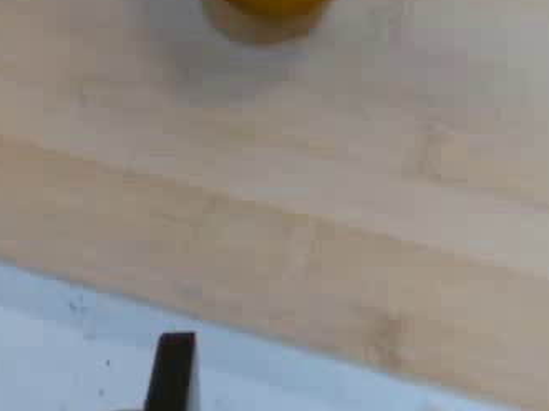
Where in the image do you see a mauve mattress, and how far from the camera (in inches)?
I can't spot any mauve mattress.

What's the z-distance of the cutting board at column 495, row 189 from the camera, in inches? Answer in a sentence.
Seen from the camera, the cutting board at column 495, row 189 lies at a depth of 14.8 inches.

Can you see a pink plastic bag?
nope

